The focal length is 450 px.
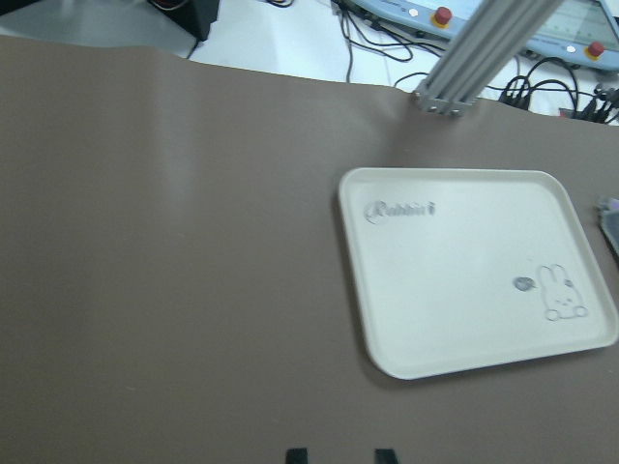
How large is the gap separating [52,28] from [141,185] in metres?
0.333

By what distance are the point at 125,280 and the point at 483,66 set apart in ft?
1.412

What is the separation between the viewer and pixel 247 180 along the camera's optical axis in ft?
1.455

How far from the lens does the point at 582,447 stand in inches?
16.81

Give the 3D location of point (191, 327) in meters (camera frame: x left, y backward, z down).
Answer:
(0.097, -0.367, 0.076)

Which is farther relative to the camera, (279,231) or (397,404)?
(279,231)

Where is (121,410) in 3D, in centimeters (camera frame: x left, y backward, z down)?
(13.8, -32.8, 12.8)

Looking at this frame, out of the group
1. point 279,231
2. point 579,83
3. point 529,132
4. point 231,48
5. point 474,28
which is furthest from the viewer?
point 579,83

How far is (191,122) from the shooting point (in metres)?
0.453

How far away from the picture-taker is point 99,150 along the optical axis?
1.345 ft

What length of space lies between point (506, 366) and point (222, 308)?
281 mm

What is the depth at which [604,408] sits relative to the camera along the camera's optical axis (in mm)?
454

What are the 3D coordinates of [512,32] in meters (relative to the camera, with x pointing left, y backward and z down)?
(-0.206, -0.457, -0.206)

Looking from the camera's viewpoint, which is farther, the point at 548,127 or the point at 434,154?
the point at 548,127

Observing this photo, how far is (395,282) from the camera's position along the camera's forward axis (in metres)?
0.442

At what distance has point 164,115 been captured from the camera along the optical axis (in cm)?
44.7

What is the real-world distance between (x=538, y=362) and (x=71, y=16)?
704 mm

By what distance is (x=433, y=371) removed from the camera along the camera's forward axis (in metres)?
0.407

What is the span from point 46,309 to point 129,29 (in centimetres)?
43.8

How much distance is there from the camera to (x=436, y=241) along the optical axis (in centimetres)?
48.0

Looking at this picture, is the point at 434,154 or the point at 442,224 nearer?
the point at 442,224

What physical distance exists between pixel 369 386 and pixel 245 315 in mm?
124

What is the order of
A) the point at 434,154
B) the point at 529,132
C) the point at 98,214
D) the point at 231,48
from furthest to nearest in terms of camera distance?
1. the point at 231,48
2. the point at 529,132
3. the point at 434,154
4. the point at 98,214
